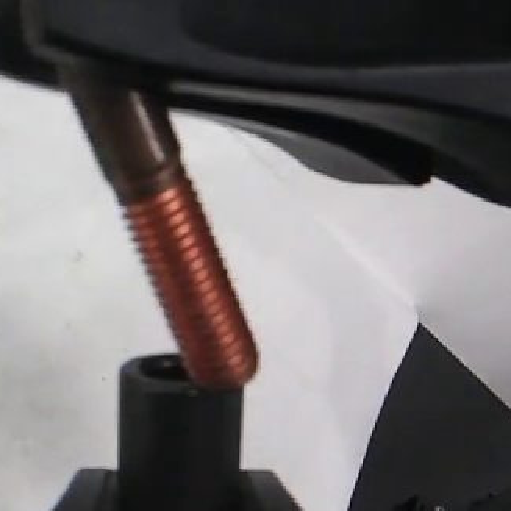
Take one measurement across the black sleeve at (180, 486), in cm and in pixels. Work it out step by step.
Physical size ≈ 1.7 cm
Edge pixels: (118, 483), (240, 489)
Size in pixels = sqrt((240 - 118)^2 + (489 - 483)^2) = 122 px
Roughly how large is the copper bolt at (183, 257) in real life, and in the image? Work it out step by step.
Physical size ≈ 4.2 cm
Edge pixels: (103, 70), (239, 387)
Size in pixels = sqrt((239 - 103)^2 + (387 - 70)^2) = 345 px
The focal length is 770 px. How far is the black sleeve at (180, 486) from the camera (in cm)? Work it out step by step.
Distance from the camera = focal length * physical size / size in pixels = 770 * 1.7 / 122 = 10.7 cm
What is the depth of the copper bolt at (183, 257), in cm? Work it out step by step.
Distance from the camera = focal length * physical size / size in pixels = 770 * 4.2 / 345 = 9.4 cm
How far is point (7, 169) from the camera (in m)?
0.52
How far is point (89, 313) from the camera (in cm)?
48.4
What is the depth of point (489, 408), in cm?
73.6
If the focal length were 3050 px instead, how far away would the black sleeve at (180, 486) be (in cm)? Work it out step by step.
Distance from the camera = focal length * physical size / size in pixels = 3050 * 1.7 / 122 = 42.5 cm
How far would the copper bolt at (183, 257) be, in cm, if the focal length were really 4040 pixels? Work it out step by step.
Distance from the camera = focal length * physical size / size in pixels = 4040 * 4.2 / 345 = 49.2 cm
